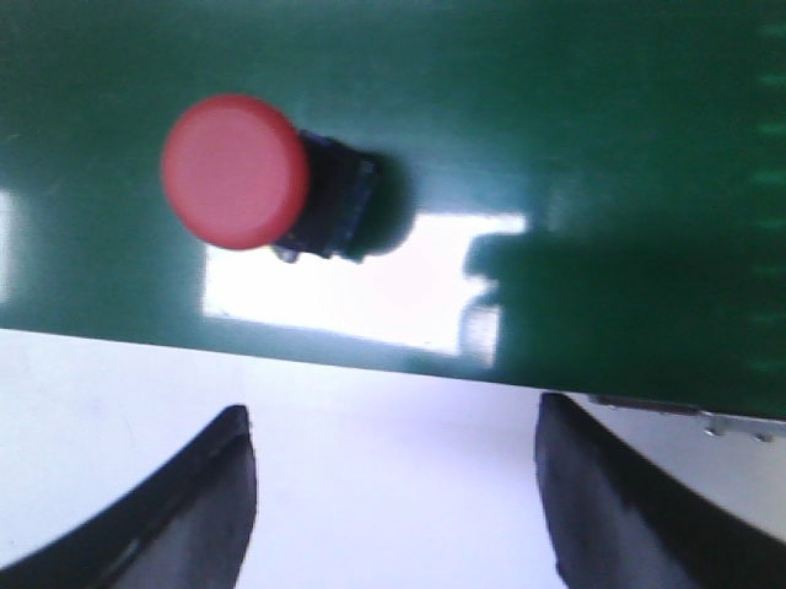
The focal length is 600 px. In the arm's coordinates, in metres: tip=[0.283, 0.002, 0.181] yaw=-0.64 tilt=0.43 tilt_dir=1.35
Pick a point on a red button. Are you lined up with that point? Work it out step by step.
Red button: at (233, 162)
Spot straight below the gripper: (453, 379)
Gap right in the image ≈ -0.047 m
Gap up in the image ≈ 0.063 m
Image right, in the arm's axes = (cos(yaw), sin(yaw)) = (cos(-0.64), sin(-0.64)) = (0.802, -0.597)
Image up, in the arm's axes = (-sin(yaw), cos(yaw)) = (0.597, 0.802)
Move = gap right × image right + gap up × image up = -0.047 × (0.802, -0.597) + 0.063 × (0.597, 0.802) = (0.000, 0.079) m
New position = tip + move = (0.283, 0.002) + (0.000, 0.079) = (0.283, 0.081) m
Distance to move = √(0.000² + 0.079²) = 0.079 m
Lined up (within 0.02 m)? 0.079 ≥ 0.02, so no
